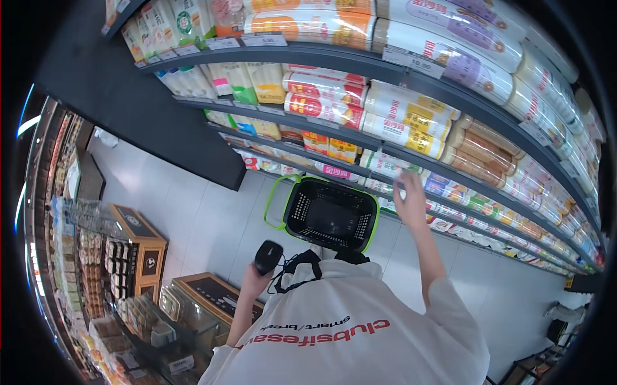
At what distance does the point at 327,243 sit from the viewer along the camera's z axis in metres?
1.128

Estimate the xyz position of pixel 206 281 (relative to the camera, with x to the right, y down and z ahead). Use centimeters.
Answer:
(-88.3, 77.5, 130.5)

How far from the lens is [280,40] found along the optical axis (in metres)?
0.282

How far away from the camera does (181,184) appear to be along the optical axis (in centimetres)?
194.4

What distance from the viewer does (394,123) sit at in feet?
1.565

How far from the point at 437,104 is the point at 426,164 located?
7.95 inches

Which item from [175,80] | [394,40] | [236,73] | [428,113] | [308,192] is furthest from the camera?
[308,192]

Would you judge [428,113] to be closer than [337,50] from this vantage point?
No

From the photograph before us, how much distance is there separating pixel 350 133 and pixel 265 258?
42.7cm

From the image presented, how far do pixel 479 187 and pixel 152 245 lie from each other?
251.7 cm

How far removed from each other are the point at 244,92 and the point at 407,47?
549mm

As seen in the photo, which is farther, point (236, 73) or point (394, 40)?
point (236, 73)

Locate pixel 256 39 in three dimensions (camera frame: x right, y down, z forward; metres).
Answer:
(-0.115, -0.292, 0.293)

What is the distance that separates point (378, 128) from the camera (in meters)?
0.498

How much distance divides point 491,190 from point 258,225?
5.639 ft

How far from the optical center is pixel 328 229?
4.938ft

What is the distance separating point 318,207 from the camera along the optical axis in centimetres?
148.5

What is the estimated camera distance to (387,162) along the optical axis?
748 millimetres

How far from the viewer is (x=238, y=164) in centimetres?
152.8

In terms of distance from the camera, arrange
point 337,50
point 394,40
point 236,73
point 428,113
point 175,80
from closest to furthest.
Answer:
1. point 394,40
2. point 337,50
3. point 428,113
4. point 236,73
5. point 175,80

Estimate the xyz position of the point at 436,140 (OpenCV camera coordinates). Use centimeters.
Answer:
(33.3, -12.8, 45.1)

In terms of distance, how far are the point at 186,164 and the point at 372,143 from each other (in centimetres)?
115.9

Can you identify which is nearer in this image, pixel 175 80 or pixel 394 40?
pixel 394 40
